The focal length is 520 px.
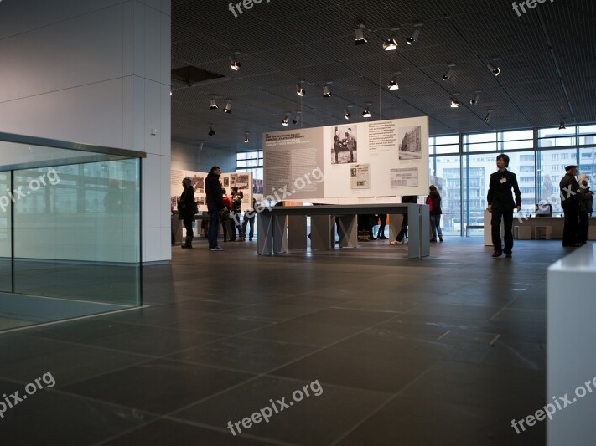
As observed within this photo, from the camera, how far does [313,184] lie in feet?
29.8

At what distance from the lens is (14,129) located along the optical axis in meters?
8.08

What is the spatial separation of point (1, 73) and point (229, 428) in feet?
28.2

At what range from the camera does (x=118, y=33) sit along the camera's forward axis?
6979 mm

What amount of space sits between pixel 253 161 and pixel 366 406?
21495mm

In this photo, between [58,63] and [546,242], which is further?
[546,242]

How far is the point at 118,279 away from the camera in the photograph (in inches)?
148

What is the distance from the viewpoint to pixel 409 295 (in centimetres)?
414

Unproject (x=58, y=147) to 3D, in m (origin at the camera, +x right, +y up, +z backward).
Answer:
(-1.50, 0.47, -3.26)

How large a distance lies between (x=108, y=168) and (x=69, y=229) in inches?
20.7

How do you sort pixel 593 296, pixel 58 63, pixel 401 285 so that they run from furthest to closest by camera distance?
pixel 58 63 > pixel 401 285 > pixel 593 296

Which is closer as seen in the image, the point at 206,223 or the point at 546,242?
the point at 546,242

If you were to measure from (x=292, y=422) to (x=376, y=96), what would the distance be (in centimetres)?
1257

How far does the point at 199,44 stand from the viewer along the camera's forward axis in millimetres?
9422

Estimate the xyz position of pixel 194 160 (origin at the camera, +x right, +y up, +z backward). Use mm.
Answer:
(-4160, 2517, -20811)

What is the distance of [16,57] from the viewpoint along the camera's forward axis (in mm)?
8029

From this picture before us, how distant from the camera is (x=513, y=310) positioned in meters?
3.43

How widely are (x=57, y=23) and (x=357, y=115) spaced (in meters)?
9.64

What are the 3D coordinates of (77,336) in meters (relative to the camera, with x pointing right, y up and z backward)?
(-1.20, -0.62, -2.82)

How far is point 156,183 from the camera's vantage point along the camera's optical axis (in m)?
7.19

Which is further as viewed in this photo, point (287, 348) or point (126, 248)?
point (126, 248)

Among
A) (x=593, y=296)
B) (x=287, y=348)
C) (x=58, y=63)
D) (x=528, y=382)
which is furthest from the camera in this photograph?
(x=58, y=63)

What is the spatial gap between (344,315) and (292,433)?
1.82 m
